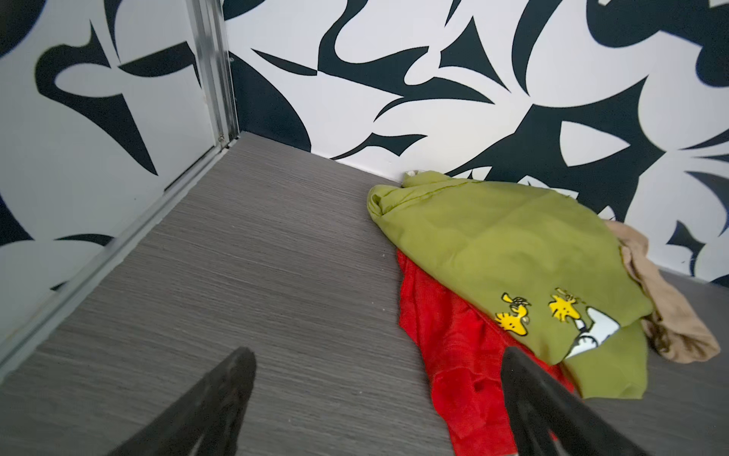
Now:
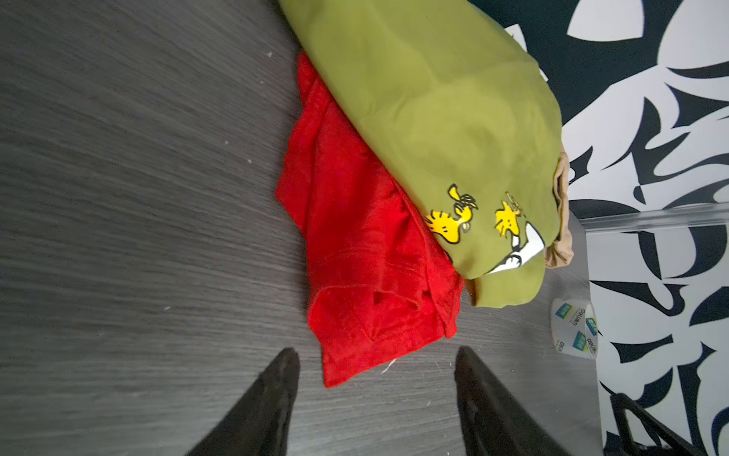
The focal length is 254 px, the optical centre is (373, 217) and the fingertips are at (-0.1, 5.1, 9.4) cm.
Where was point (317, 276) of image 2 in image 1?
[430, 370]
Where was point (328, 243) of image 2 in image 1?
[432, 347]
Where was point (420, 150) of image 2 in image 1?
[474, 278]
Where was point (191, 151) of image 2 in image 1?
[357, 310]
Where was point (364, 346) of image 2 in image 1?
[478, 424]
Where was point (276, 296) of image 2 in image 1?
[411, 388]
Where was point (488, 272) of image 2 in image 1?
[567, 355]
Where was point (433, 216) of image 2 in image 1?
[499, 318]
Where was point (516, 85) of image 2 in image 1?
[531, 217]
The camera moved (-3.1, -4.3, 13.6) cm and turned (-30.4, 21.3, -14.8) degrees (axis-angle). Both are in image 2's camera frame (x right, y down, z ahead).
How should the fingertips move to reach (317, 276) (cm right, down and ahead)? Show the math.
Match in image 1: (430, 370)
Lens distortion: small, but non-square pixels can throw off triangulation
Estimated depth ≈ 15.2 cm
Right of the camera ≈ -3.4 cm
Down from the camera ≈ 3.3 cm
Offset = (right, down, depth) - fingertips = (-3.4, 3.3, 15.2) - (-0.1, 5.1, 9.4) = (-3.3, -1.8, 5.8) cm
Between the fingers? no
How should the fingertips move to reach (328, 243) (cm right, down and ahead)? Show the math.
Match in image 1: (432, 347)
Lens distortion: small, but non-square pixels can throw off triangulation
Estimated depth ≈ 15.8 cm
Right of the camera = (x - centre x) × depth / focal length = (328 - 373) × 15.8 / 254 = -2.8 cm
Down from the camera = (y - centre y) × depth / focal length = (243 - 217) × 15.8 / 254 = 1.6 cm
Offset = (right, down, depth) - fingertips = (-2.8, 1.6, 15.8) - (-0.1, 5.1, 9.4) = (-2.7, -3.5, 6.4) cm
Between the fingers? no
